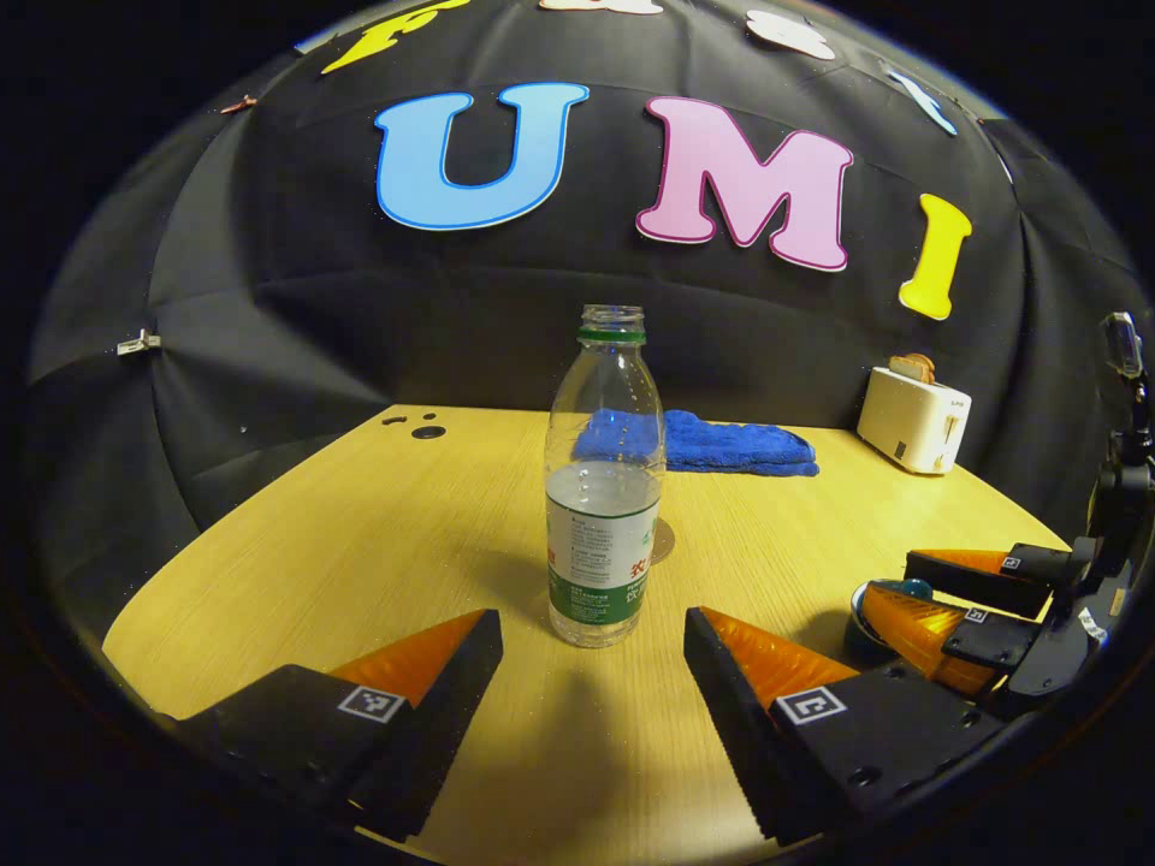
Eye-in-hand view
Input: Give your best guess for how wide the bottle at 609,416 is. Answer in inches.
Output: approx. 2.3 in
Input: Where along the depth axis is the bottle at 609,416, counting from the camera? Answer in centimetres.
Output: approx. 16.8 cm
